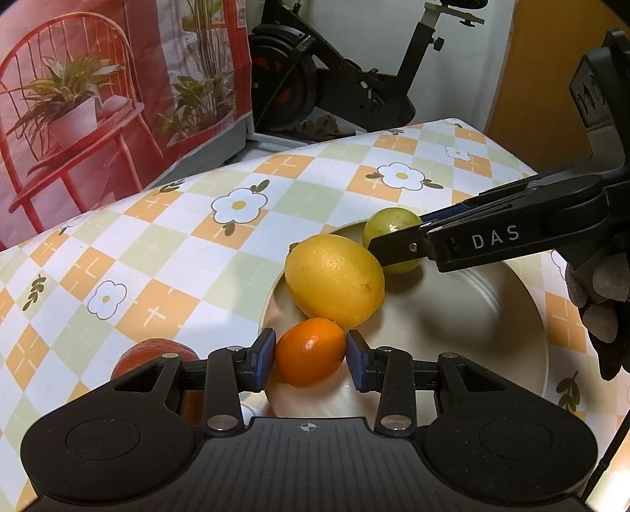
Rotating the picture 90 degrees counterclockwise, which would sit farther right, the exercise bike at column 287, row 82 or the green fruit at column 386, row 221?
the green fruit

If someone at the camera is told to take the rightmost of the two, which do they pick, the green fruit at column 386, row 221 or the exercise bike at column 287, row 82?
the green fruit

After trading the spots of the exercise bike at column 287, row 82 and the green fruit at column 386, row 221, which way would the exercise bike at column 287, row 82 have moved in the picture, left or right?
right

